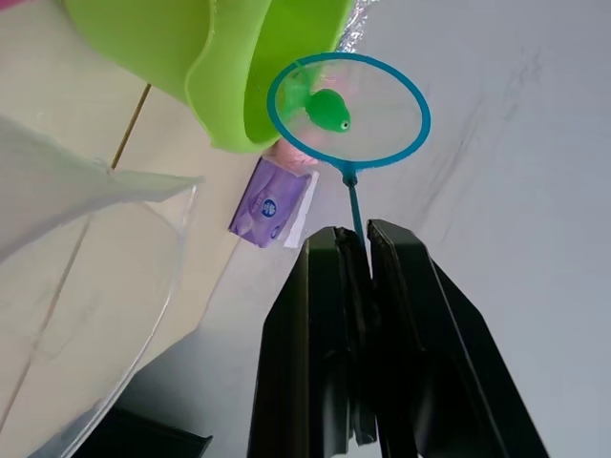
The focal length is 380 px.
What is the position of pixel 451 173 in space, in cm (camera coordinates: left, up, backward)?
(-22.2, 8.2, -56.8)

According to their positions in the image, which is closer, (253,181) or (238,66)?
(238,66)

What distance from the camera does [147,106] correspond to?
0.815ft

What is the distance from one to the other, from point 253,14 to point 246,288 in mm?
555

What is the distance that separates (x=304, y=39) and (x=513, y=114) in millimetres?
456

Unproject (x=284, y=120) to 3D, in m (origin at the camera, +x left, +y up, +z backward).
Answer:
(0.009, 0.046, -0.162)

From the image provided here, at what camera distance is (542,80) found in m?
0.535

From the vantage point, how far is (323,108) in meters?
0.175

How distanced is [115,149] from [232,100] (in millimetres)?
119

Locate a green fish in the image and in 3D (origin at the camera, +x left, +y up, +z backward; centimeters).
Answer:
[328, 111], at (-1.1, 5.4, -17.5)

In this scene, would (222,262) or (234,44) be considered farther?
(222,262)

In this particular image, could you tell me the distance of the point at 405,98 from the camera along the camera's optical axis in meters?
0.189

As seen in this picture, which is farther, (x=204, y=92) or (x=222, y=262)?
(x=222, y=262)

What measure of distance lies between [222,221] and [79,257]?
0.941 ft

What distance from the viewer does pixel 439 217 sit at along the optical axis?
578 millimetres

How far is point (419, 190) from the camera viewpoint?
57.7 cm

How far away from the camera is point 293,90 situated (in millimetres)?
169

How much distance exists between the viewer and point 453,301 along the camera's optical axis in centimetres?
6.4
